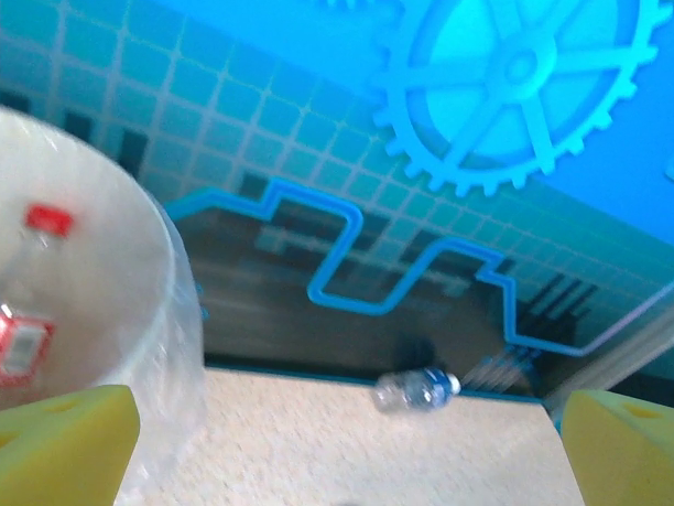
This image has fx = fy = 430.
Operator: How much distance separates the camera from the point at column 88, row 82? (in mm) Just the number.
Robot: 331
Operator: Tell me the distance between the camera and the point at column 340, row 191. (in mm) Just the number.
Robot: 448
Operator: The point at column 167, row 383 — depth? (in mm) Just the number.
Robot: 230
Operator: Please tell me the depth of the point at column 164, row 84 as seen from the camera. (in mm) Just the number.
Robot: 343
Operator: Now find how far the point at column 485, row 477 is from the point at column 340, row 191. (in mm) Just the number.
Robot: 522
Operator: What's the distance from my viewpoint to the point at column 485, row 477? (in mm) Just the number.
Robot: 665
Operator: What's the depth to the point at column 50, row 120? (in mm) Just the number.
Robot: 344
